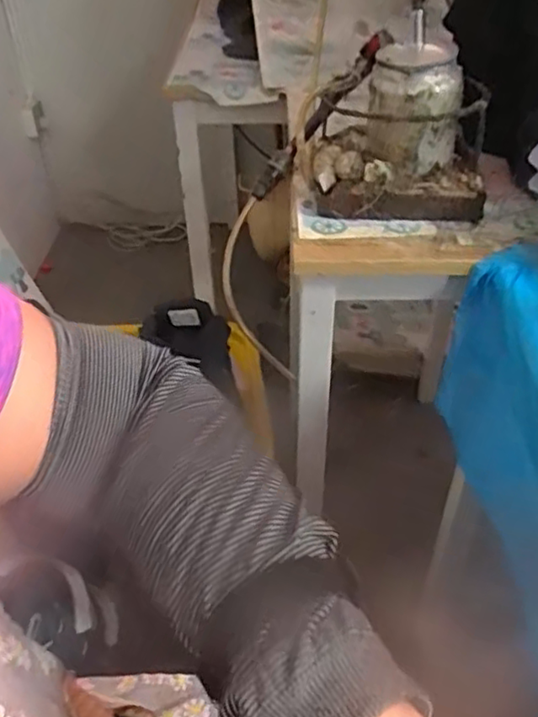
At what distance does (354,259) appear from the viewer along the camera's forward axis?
0.717 m

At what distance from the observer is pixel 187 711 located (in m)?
0.477

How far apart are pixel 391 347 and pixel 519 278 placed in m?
1.101

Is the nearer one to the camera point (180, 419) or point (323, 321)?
point (180, 419)

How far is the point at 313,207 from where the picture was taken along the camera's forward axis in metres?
0.807

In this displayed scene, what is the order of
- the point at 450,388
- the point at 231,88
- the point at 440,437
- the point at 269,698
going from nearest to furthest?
the point at 269,698
the point at 450,388
the point at 231,88
the point at 440,437

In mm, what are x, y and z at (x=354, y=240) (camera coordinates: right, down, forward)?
(96, -130, 738)

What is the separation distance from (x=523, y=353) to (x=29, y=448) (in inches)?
18.75

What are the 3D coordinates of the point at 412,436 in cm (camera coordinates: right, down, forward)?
(37.5, 20.3, 165.5)

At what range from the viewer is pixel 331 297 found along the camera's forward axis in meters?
0.747

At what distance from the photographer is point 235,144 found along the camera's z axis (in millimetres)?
2047

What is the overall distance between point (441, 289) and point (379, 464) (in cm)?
105.1

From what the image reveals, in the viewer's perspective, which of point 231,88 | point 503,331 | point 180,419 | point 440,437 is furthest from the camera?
point 440,437

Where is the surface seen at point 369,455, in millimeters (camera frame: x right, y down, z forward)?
(274, 266, 1734)

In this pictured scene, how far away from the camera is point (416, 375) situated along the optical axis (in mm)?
1729

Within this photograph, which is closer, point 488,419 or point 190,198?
point 488,419

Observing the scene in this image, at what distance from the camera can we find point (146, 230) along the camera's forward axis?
2.457 meters

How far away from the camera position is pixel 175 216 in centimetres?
235.6

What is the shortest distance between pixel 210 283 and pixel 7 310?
1.254 m

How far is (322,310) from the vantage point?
759mm

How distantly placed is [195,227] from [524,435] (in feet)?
2.966

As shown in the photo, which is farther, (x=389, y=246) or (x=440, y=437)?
(x=440, y=437)

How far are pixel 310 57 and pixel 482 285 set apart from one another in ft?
2.060
